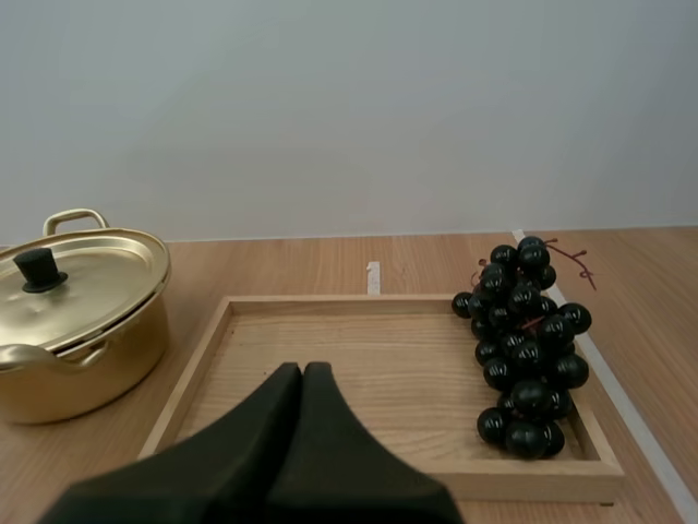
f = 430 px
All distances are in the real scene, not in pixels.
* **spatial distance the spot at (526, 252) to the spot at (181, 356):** 0.277 m.
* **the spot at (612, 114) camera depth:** 0.415 m.
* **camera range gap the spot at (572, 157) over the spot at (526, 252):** 0.141 m.
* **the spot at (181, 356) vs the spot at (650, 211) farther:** The spot at (650, 211).
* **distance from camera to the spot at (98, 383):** 0.283 m.
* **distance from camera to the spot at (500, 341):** 0.286 m.
